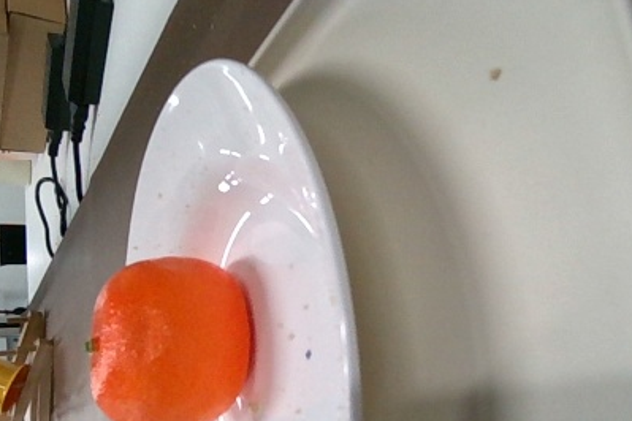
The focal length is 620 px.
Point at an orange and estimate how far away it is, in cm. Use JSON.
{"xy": [171, 318], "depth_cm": 23.1}
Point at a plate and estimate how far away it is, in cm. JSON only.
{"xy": [232, 193], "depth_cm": 26.1}
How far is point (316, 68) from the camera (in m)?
0.222
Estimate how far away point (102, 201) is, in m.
0.569
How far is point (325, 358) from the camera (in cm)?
21.1
